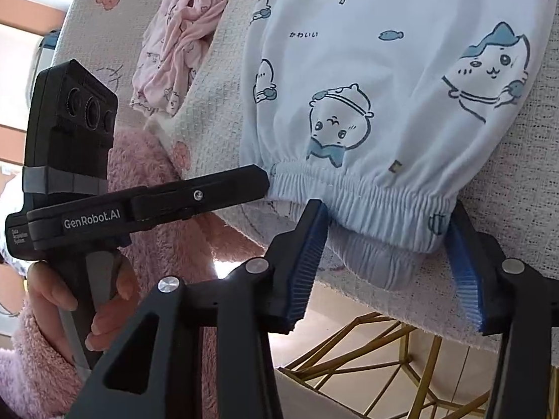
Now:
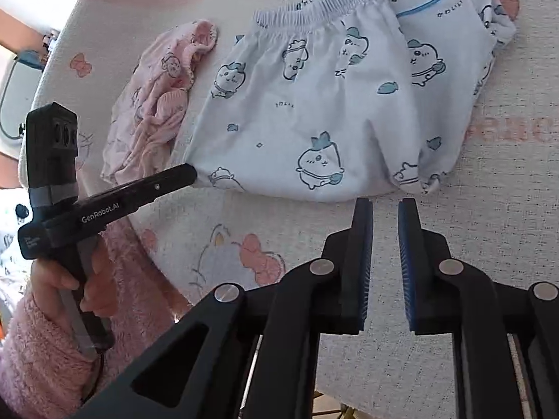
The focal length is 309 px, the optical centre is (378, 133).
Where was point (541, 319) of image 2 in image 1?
on the gripper
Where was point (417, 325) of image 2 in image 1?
on the gripper
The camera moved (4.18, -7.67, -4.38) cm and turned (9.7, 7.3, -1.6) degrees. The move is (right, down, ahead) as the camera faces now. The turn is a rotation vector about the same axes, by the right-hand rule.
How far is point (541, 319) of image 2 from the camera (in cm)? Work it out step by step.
Match in image 1: it moves with the camera, so can't triangulate
Estimated depth ≈ 5.3 cm
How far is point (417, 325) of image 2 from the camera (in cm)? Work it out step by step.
Match in image 1: it moves with the camera, so can't triangulate
Estimated depth ≈ 6.1 cm
